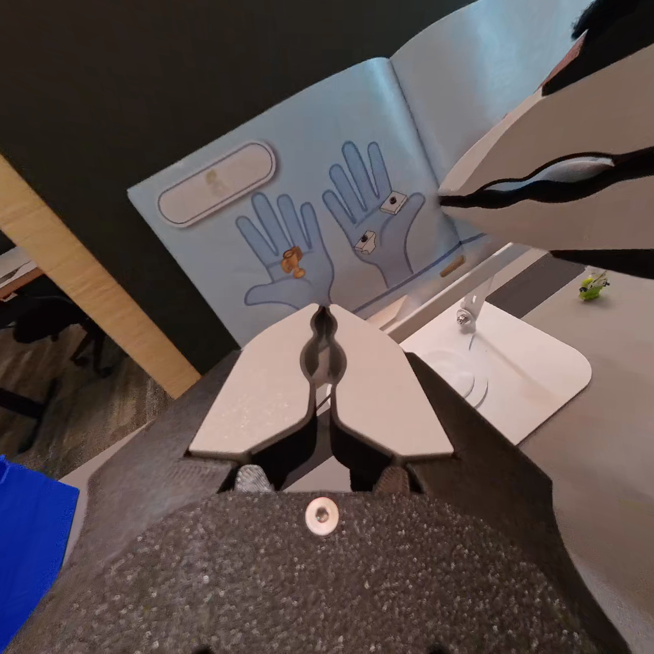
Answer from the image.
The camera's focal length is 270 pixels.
(1) Depth estimate for the spot at column 430, row 166, please. Use a full sentence.
Solution: The distance between the lens and the spot at column 430, row 166 is 13.9 cm.
(2) If I'm looking through this camera, how far away is the spot at column 68, row 353? Use a full sentence.
Solution: By my estimate, the spot at column 68, row 353 is 217.6 cm from the camera.
(3) How far off is the spot at column 183, row 35 from whoever took this picture? Use a full sentence.
Solution: The spot at column 183, row 35 sits 10.2 cm from the camera.
(4) Which of these two is further from the camera: the spot at column 68, row 34, the spot at column 454, row 444? Use a full sentence.
Solution: Of the spot at column 68, row 34 and the spot at column 454, row 444, the more remote from the camera is the spot at column 68, row 34.
(5) whats closer to the camera the spot at column 430, row 135 or the spot at column 310, row 413
Use a full sentence.
Solution: Of the spot at column 430, row 135 and the spot at column 310, row 413, the one in front from the camera's view is the spot at column 310, row 413.
